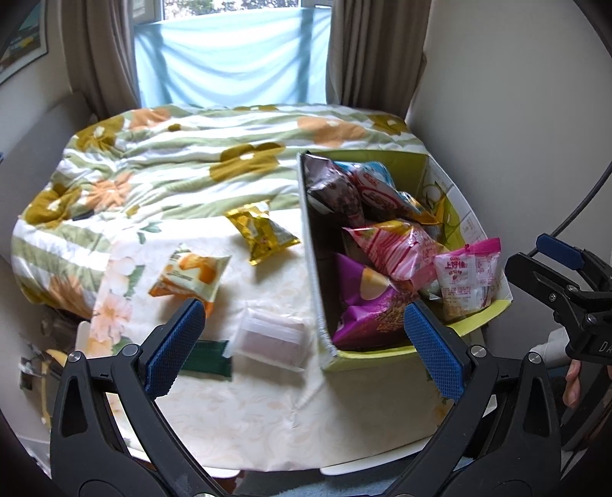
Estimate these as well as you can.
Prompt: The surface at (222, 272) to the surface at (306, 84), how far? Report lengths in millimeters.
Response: 1346 millimeters.

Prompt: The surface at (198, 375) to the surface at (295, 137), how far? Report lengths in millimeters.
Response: 911 millimeters.

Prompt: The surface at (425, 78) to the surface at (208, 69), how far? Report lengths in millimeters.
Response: 1286 millimeters.

